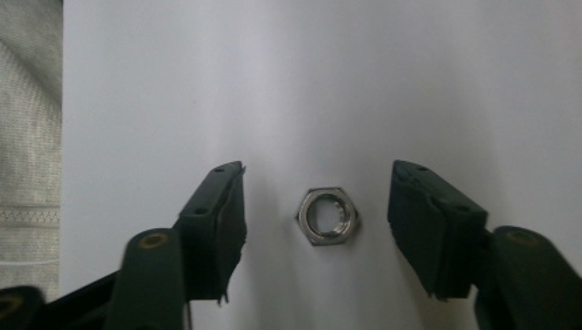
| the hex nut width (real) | 22 mm |
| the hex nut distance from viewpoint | 114 mm |
